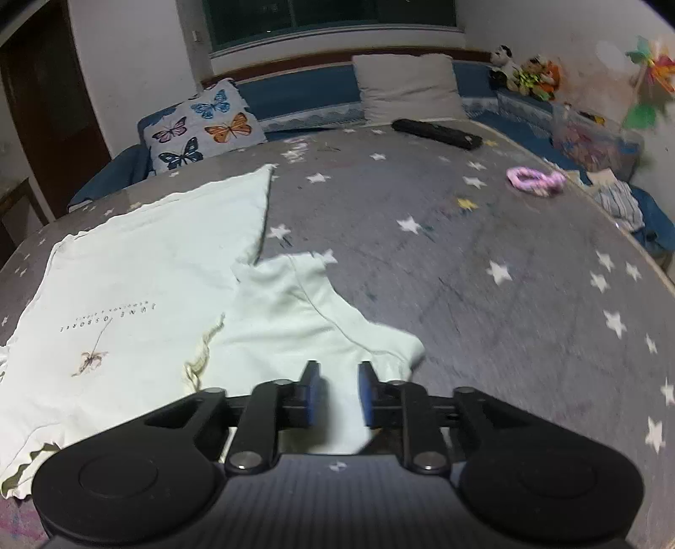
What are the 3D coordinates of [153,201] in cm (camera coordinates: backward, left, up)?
(-42.7, 29.6, 14.4)

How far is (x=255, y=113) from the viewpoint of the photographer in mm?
1555

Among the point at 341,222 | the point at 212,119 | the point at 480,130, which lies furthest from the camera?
the point at 212,119

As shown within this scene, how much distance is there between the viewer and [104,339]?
22.6cm

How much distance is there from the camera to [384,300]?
218mm

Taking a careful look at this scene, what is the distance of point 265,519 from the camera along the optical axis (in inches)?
1.56

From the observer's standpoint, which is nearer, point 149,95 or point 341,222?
point 341,222

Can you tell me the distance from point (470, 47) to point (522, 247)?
2663 millimetres

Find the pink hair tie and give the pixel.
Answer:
(535,180)

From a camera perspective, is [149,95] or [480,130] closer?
[480,130]

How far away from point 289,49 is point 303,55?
0.327 metres

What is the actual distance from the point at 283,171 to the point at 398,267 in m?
0.255

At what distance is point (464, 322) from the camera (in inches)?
7.69

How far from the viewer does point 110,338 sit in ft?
0.741

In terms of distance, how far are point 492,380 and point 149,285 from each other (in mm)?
301

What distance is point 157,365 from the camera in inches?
7.80

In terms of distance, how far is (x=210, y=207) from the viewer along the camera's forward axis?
35.7 cm

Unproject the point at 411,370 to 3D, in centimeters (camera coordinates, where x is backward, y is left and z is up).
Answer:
(-16.6, -4.1, -4.4)
